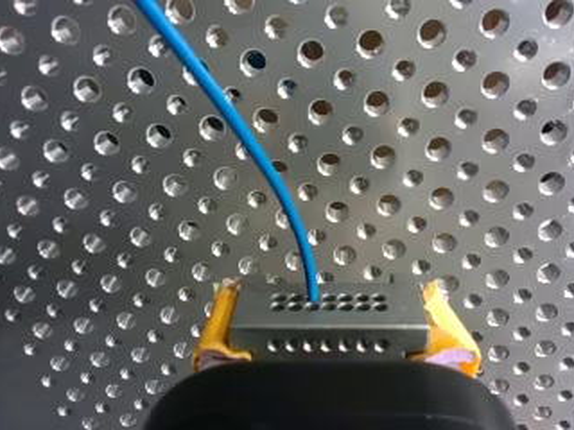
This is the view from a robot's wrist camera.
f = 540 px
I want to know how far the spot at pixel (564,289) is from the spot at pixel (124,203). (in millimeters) 181 mm.
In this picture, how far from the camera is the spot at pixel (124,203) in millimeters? 216 mm.
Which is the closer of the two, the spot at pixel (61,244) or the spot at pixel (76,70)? The spot at pixel (76,70).
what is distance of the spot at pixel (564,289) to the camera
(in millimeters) 217 mm.
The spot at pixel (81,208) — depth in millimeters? 219 mm.
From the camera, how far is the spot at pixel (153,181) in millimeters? 211 mm.
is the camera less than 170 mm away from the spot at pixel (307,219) No.
